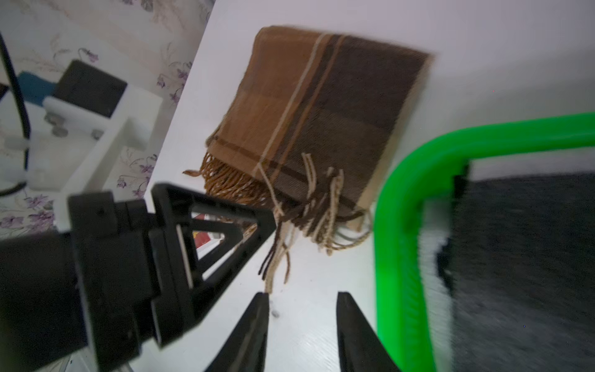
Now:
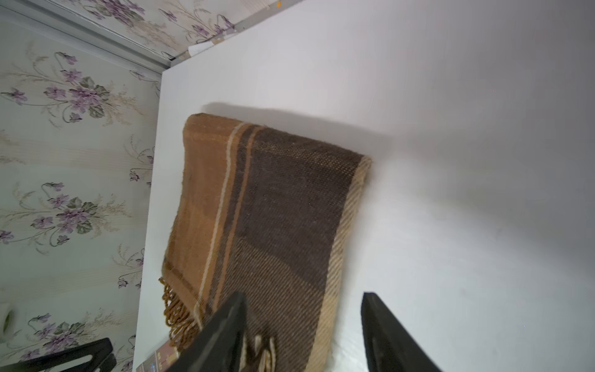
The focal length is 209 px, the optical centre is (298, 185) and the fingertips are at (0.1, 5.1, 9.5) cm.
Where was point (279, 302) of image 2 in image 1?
[349, 148]
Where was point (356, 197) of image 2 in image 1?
[425, 72]
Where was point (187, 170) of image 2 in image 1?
[253, 68]
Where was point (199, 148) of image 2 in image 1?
[277, 48]
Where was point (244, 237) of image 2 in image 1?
[323, 106]
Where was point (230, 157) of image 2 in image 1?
[315, 52]
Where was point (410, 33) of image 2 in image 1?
out of view
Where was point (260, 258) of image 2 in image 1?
[336, 119]
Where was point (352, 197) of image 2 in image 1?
[422, 72]
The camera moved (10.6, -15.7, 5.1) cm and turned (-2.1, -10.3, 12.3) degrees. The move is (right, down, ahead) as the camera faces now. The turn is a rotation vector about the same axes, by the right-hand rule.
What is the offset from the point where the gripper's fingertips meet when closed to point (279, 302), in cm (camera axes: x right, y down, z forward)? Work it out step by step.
In image 1: (349, 148)
Lens distortion: small
With the camera's turn undone = (349, 148) rotated by (2.1, 10.3, -12.3) degrees = (381, 123)
Parallax in y = 123 - 302 = -179 px
Pixels from centre = 123 - 185 = -62 px
Depth = (focal length * move down - pixels from centre * move ahead) / parallax = (209 * (-15.7) - (-62) * 5.1) / (-179) = (-3281.3 - (-316.2)) / (-179) = -2965.1 / (-179) = 16.6 cm
Right of the camera: about -1.4 cm
Down from the camera: about 8.8 cm
From the fingertips = (right, down, depth) - fingertips = (-1.4, 8.8, 16.6) - (0.1, 5.1, 9.5) = (-1.5, 3.7, 7.1) cm
Between the fingers? no
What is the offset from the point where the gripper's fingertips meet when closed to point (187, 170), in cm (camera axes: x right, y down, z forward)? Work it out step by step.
In image 1: (253, 68)
Lens distortion: small, but non-square pixels can throw off triangulation
Estimated depth: about 28.3 cm
Right of the camera = (x - centre x) * depth / focal length = (187 - 298) * 28.3 / 209 = -15.0 cm
Down from the camera = (y - centre y) * depth / focal length = (170 - 185) * 28.3 / 209 = -2.0 cm
From the fingertips = (right, down, depth) - fingertips = (-15.0, -2.0, 28.3) - (0.1, 5.1, 9.5) = (-15.1, -7.1, 18.8) cm
Between the fingers? no
